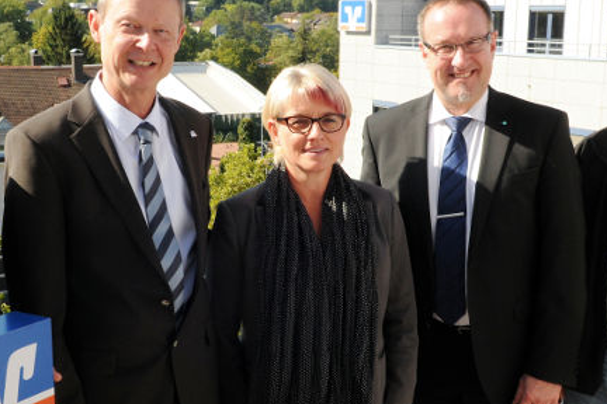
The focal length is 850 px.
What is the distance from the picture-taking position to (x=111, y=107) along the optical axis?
215 centimetres

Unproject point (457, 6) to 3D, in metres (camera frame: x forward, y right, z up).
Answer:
(2.64, 0.47, 0.60)

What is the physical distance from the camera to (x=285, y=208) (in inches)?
94.7

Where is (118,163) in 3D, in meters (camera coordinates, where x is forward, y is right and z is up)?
(2.09, -0.46, 0.10)

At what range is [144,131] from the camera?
2.18 meters

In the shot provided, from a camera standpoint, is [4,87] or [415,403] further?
[4,87]

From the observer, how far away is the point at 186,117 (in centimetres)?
235

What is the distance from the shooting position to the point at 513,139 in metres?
2.67

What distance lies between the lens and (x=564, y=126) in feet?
8.95

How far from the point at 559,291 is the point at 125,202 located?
4.42 feet

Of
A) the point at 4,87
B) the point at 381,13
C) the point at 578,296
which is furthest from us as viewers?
the point at 4,87

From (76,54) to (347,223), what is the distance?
42668 millimetres

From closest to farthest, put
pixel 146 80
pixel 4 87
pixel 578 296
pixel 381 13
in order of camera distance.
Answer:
pixel 146 80 < pixel 578 296 < pixel 381 13 < pixel 4 87

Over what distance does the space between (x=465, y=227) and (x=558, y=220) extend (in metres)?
0.27

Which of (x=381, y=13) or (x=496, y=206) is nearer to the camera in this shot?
(x=496, y=206)

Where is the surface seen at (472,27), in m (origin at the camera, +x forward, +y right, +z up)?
(2.64, 0.51, 0.53)

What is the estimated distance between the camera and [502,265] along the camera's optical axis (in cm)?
263

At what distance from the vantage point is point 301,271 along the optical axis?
2.37 m

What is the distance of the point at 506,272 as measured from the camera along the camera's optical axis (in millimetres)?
2639

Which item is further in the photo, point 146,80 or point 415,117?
point 415,117

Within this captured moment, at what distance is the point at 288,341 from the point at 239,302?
17 cm

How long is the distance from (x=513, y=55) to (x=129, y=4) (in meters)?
19.9

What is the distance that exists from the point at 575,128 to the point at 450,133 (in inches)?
689
